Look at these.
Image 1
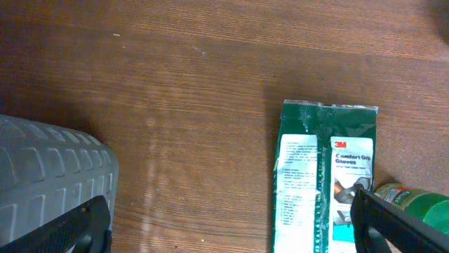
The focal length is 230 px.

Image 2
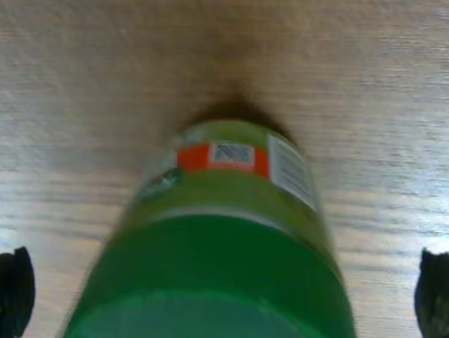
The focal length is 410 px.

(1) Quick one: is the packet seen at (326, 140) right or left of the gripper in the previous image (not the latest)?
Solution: right
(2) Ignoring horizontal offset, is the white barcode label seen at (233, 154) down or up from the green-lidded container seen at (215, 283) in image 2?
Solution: up
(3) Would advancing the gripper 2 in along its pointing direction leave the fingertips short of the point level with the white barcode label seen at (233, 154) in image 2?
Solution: no
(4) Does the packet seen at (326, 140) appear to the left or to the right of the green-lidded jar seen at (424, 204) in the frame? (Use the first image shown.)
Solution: left
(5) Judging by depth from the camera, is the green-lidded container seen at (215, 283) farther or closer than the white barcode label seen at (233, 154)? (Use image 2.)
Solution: closer
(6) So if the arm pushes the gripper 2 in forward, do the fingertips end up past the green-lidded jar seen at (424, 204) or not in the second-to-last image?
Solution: no
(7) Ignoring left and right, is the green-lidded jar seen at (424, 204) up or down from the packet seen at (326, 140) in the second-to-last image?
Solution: down
